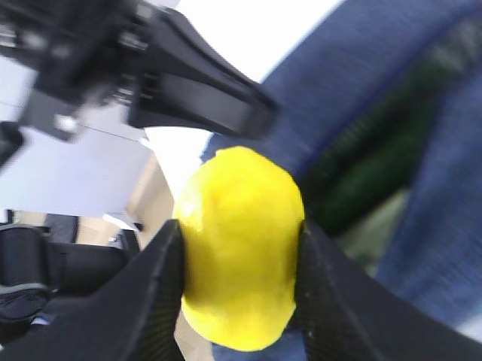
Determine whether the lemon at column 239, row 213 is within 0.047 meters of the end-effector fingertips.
yep

